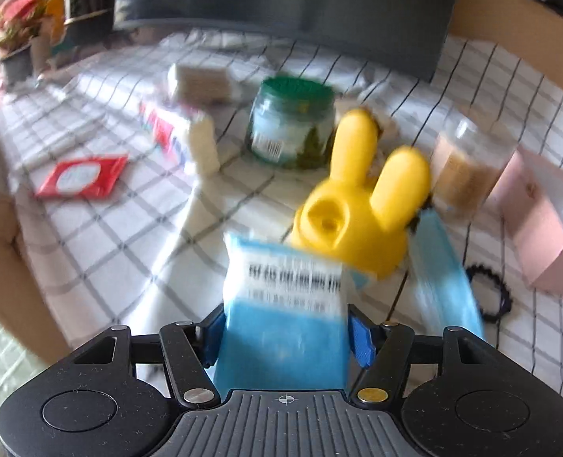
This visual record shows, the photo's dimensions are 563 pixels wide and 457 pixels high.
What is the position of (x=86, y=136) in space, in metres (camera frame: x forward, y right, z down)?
(0.279, -0.229, -0.110)

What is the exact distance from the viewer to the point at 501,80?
31.5 cm

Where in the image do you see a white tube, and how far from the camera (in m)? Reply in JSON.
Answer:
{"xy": [181, 136], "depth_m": 0.217}

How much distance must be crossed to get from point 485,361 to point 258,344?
85 millimetres

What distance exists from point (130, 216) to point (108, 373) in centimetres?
17.5

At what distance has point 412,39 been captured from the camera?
282 mm

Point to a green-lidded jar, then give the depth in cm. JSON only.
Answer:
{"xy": [290, 124], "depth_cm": 22.9}

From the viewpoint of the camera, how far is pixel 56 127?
0.944 feet

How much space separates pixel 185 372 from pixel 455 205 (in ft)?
0.826

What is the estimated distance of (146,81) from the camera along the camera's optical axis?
341 mm

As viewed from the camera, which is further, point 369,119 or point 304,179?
point 304,179

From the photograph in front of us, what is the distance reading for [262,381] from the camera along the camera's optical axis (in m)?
0.104

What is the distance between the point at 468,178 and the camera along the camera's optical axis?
0.700ft

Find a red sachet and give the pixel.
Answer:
(83, 175)

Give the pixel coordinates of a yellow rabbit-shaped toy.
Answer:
(358,211)

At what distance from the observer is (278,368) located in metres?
0.107

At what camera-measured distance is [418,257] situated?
0.622 ft

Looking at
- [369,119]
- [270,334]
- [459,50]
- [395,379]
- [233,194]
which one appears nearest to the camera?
[395,379]

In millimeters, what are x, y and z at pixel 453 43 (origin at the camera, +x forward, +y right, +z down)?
(338, 271, -298)

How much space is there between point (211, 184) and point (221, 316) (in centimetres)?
14.3

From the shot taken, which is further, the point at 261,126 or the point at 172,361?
the point at 261,126
